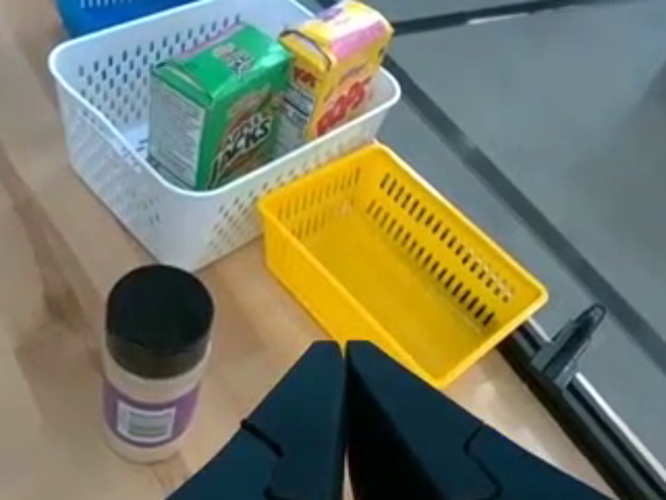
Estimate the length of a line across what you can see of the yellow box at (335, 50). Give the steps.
True size ≈ 7.3 cm
Edge pixels: (332, 129), (337, 5)
Apparent size = √((337 - 332)² + (129 - 5)²) = 124 px
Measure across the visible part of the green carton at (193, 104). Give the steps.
True size ≈ 7.3 cm
Edge pixels: (149, 100), (275, 113)
Apparent size = √((275 - 149)² + (113 - 100)²) = 127 px
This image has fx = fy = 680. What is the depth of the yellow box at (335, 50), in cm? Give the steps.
Distance from the camera = focal length · true size / apparent size = 680 · 7.3 / 124 = 40.0 cm
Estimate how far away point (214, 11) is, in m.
0.478
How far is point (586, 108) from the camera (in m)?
2.151
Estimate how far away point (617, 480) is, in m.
0.391
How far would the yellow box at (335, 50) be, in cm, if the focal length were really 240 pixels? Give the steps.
Distance from the camera = focal length · true size / apparent size = 240 · 7.3 / 124 = 14.1 cm
